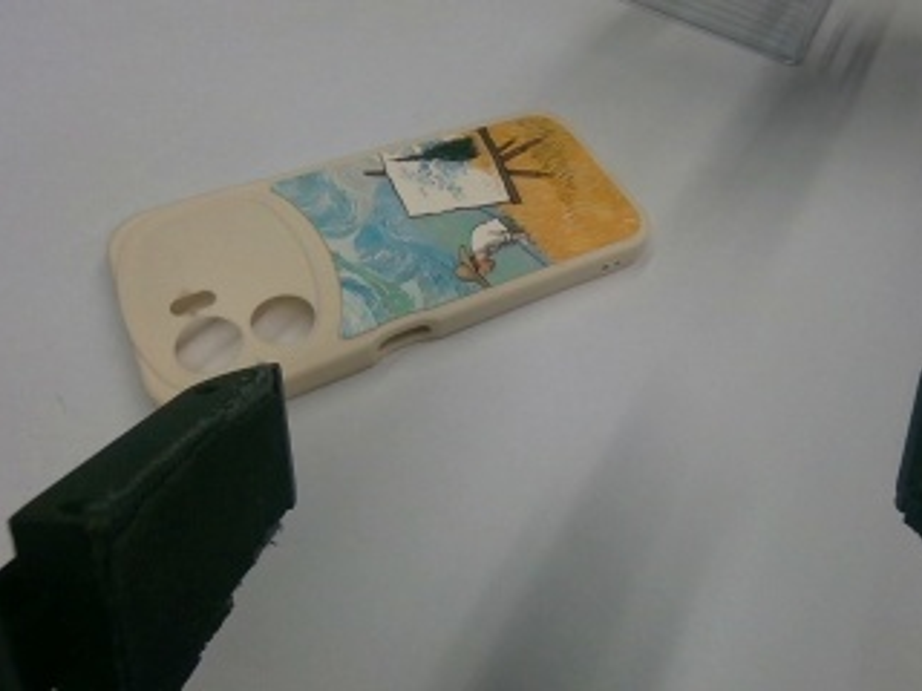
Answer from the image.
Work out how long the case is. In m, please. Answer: 0.169 m
